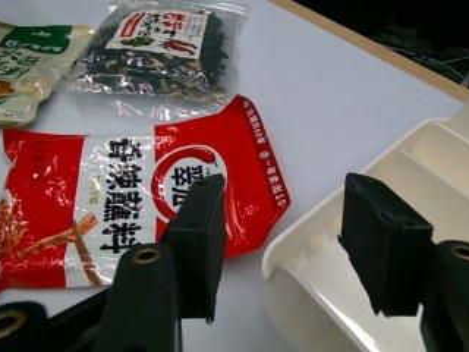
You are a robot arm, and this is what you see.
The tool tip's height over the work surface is 12.9 cm.
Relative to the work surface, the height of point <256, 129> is 2.8 cm.
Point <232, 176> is 1.8 cm above the work surface.
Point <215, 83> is 1.5 cm above the work surface.
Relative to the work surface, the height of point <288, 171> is 0.0 cm.
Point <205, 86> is 1.6 cm above the work surface.
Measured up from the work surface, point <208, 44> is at 2.0 cm.
